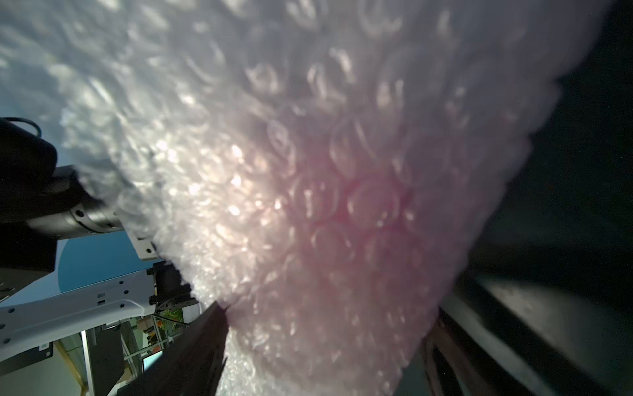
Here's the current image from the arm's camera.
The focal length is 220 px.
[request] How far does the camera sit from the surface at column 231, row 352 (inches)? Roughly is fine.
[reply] It's about 4 inches away.
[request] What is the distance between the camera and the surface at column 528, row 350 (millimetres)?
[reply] 73 millimetres, roughly.
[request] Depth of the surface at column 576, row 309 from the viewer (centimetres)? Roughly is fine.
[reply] Approximately 6 centimetres.
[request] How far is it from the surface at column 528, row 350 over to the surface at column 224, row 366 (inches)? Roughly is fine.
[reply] About 5 inches apart.
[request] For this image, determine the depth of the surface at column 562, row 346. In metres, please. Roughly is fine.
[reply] 0.07 metres or so.
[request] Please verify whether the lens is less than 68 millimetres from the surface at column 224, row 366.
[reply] No.
